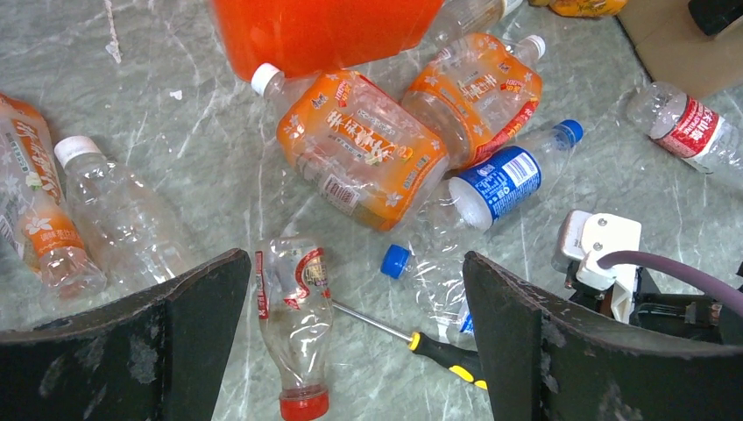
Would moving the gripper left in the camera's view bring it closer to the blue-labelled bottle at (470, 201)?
no
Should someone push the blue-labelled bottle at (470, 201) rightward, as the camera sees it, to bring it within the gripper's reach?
no
